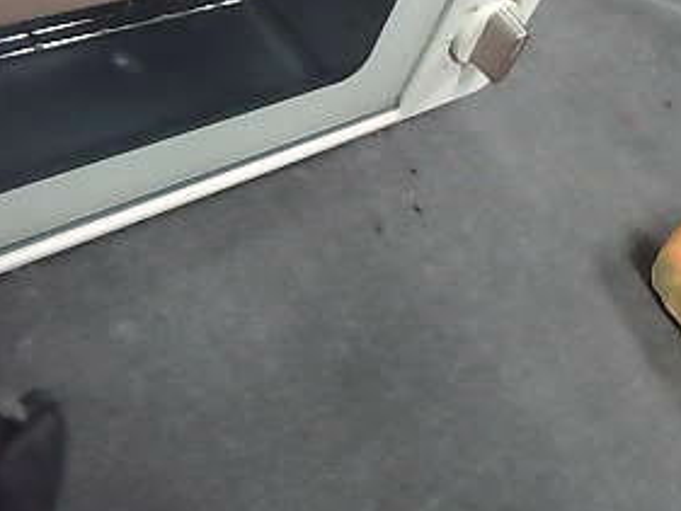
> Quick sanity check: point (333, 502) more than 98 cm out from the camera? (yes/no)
no
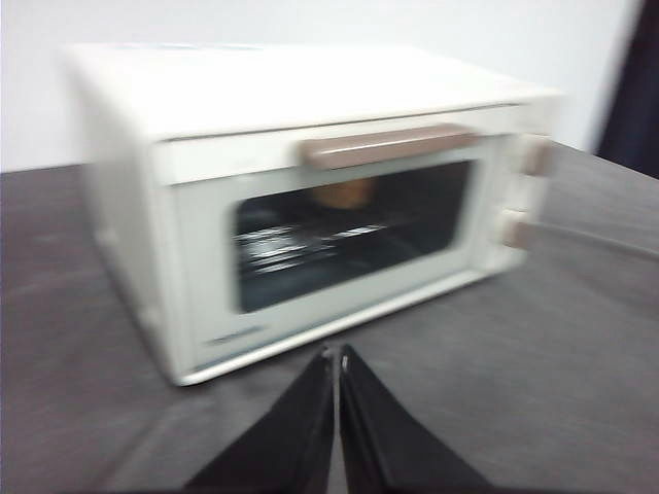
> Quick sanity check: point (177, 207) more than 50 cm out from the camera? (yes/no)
no
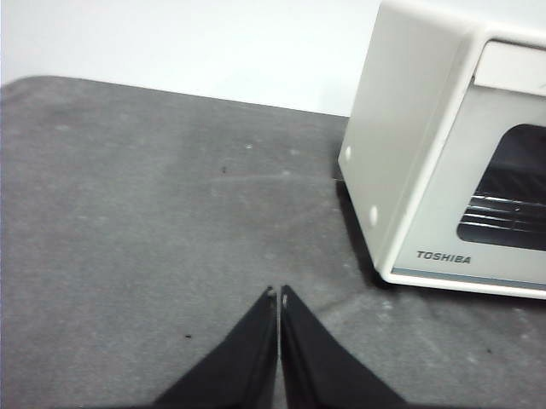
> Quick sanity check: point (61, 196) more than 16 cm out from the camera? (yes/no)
yes
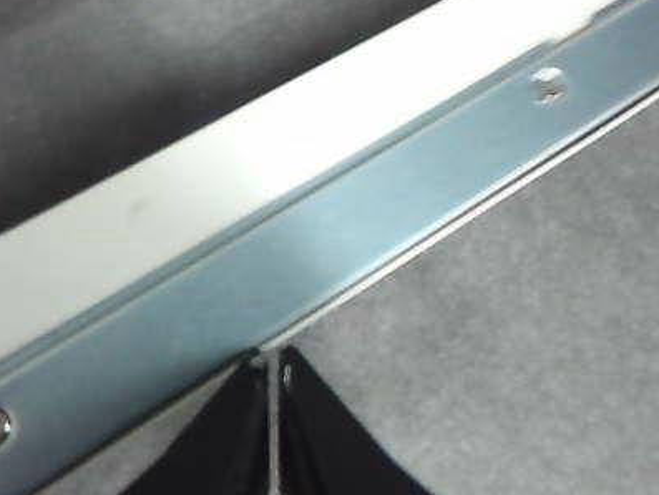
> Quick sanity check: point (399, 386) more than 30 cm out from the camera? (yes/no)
no
